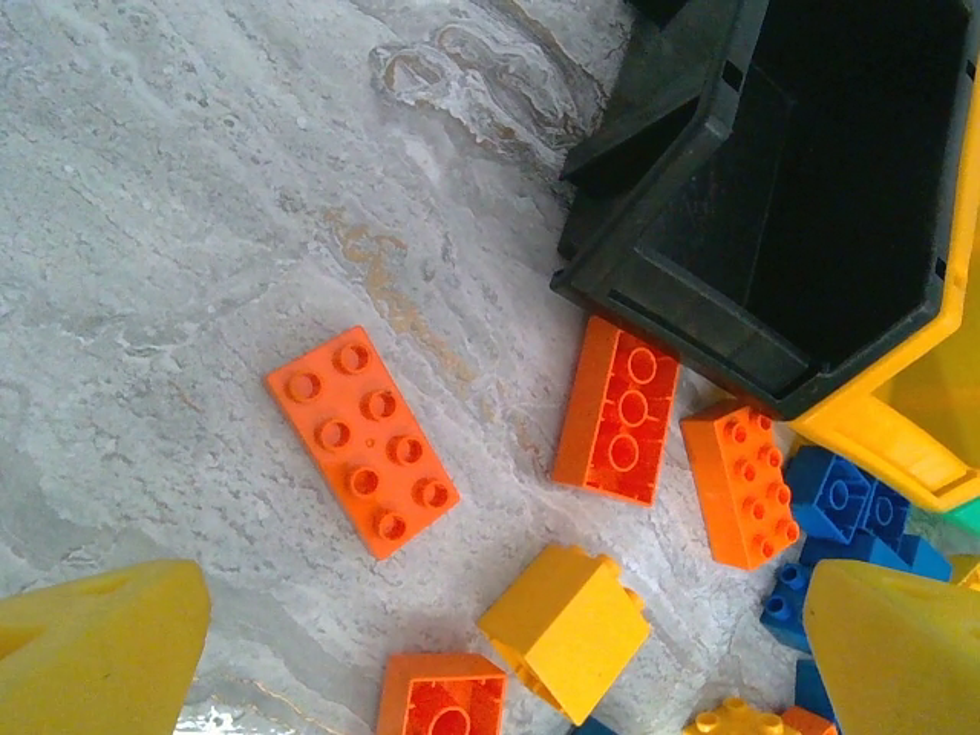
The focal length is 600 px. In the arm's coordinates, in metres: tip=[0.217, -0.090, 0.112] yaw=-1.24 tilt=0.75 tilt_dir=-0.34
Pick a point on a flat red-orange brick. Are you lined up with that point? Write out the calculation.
Flat red-orange brick: at (363, 438)
Going straight down, the gripper lands at: (336, 520)
Gap right in the picture ≈ 0.005 m
Gap up in the picture ≈ 0.024 m
Picture right, in the arm's axes = (cos(yaw), sin(yaw)) = (cos(-1.24), sin(-1.24)) = (0.325, -0.946)
Picture up, in the arm's axes = (-sin(yaw), cos(yaw)) = (0.946, 0.325)
Move = gap right × picture right + gap up × picture up = 0.005 × (0.325, -0.946) + 0.024 × (0.946, 0.325) = (0.024, 0.003) m
Goal = tip + move = (0.217, -0.090) + (0.024, 0.003) = (0.241, -0.087) m
Distance to move = √(0.024² + 0.003²) = 0.024 m
Lined up (within 0.02 m)? 0.024 ≥ 0.02, so no
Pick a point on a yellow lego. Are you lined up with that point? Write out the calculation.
Yellow lego: at (567, 628)
Going straight down, the gripper lands at: (336, 520)
Gap right in the picture ≈ 0.063 m
Gap up in the picture ≈ -0.033 m
Picture right, in the arm's axes = (cos(yaw), sin(yaw)) = (cos(-1.24), sin(-1.24)) = (0.325, -0.946)
Picture up, in the arm's axes = (-sin(yaw), cos(yaw)) = (0.946, 0.325)
Move = gap right × picture right + gap up × picture up = 0.063 × (0.325, -0.946) + (-0.033) × (0.946, 0.325) = (-0.011, -0.070) m
Goal = tip + move = (0.217, -0.090) + (-0.011, -0.070) = (0.206, -0.160) m
Distance to move = √((-0.011)² + (-0.070)²) = 0.071 m
Lined up (within 0.02 m)? 0.071 ≥ 0.02, so no
